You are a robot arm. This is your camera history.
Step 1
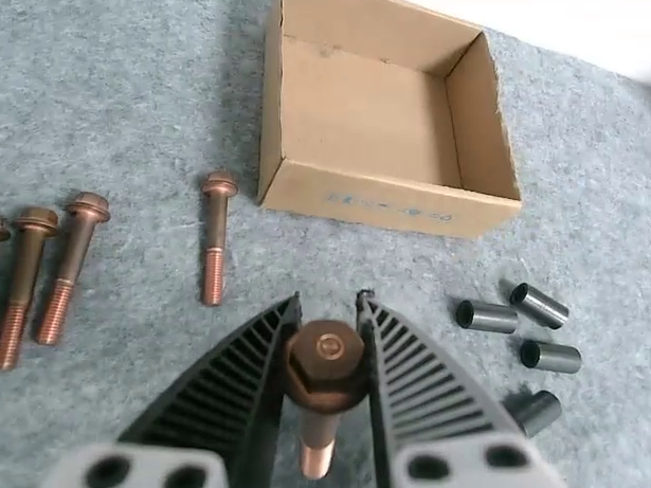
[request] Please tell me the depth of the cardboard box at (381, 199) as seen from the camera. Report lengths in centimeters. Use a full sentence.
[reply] The cardboard box at (381, 199) lies at roughly 27.2 cm from the camera.
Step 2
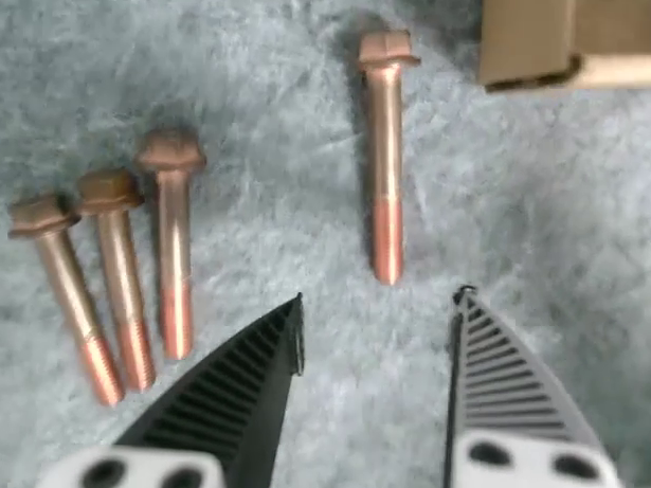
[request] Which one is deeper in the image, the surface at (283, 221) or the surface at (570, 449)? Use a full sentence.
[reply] Out of the surface at (570, 449) and the surface at (283, 221), the one further from the camera is the surface at (283, 221).
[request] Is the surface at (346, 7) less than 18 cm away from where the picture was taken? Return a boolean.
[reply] True
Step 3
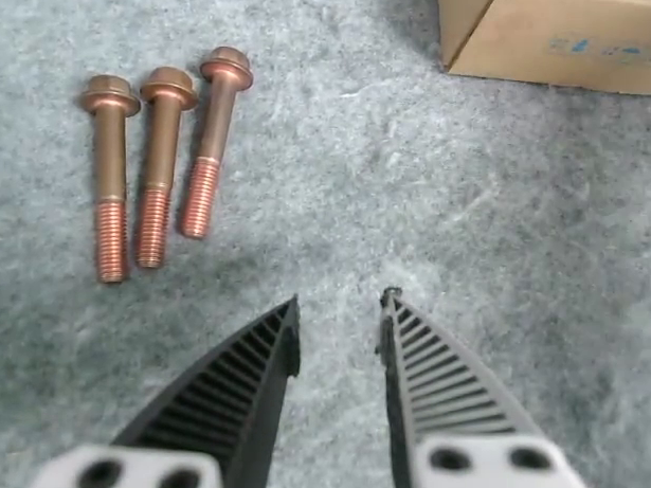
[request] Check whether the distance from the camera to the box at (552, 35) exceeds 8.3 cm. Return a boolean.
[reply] True
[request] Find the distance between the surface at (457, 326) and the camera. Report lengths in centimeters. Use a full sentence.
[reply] The z-distance from the camera to the surface at (457, 326) is 17.8 cm.
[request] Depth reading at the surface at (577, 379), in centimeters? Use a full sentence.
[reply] The camera sees the surface at (577, 379) at a depth of 17.8 cm.
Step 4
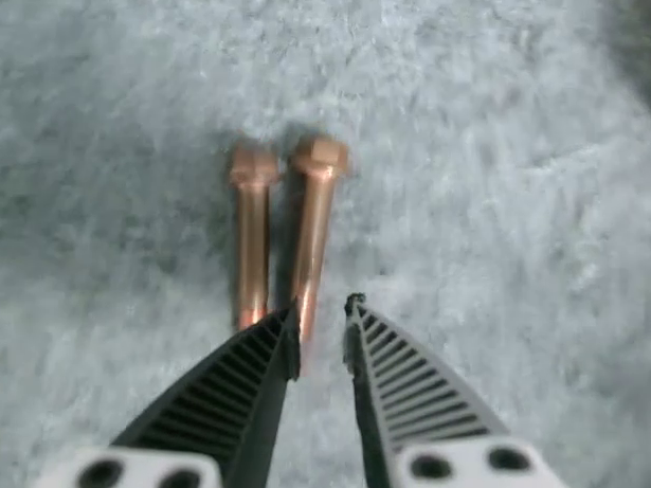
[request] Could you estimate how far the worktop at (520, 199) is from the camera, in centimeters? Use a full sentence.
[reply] The worktop at (520, 199) appears at a camera distance of 15.5 cm.
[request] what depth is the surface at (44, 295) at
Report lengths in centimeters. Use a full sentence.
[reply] Seen from the camera, the surface at (44, 295) lies at a depth of 15.4 cm.
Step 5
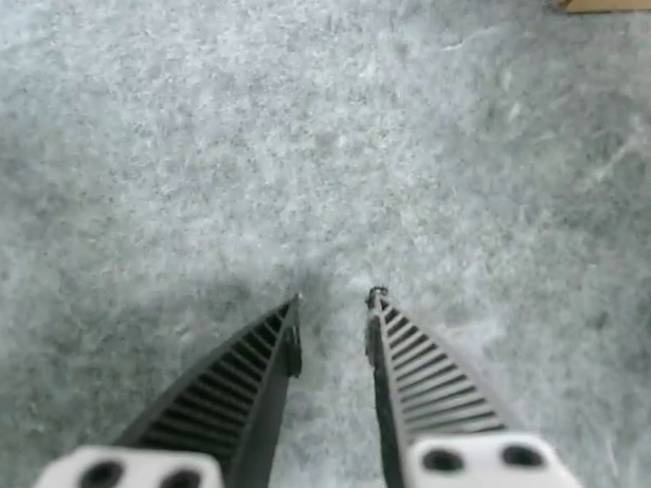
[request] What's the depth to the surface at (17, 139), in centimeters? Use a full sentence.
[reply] The surface at (17, 139) has a depth from the camera of 16.8 cm.
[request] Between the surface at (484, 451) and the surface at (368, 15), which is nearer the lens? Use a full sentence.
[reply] Comparing the surface at (368, 15) with the surface at (484, 451), the nearer to the camera is the surface at (484, 451).
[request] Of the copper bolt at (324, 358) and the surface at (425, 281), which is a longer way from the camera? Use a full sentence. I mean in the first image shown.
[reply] Comparing how far the copper bolt at (324, 358) and the surface at (425, 281) are from the camera, the farther is the surface at (425, 281).
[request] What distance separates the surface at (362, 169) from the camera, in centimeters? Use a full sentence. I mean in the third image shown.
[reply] Seen from the camera, the surface at (362, 169) lies at a depth of 19.1 cm.
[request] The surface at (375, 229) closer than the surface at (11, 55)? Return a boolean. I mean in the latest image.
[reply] True
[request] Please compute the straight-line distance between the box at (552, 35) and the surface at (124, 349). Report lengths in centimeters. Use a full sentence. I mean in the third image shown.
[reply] The distance of the box at (552, 35) from the surface at (124, 349) is about 19.8 cm.
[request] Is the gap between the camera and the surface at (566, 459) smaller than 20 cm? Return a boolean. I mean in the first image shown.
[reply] False
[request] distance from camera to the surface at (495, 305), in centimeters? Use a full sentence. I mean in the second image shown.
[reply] The surface at (495, 305) is at a depth of 16.1 cm.
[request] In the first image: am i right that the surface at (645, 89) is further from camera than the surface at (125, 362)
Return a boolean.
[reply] True
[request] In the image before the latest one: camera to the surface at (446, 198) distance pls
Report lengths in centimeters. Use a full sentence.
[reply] The surface at (446, 198) appears at a camera distance of 15.5 cm.
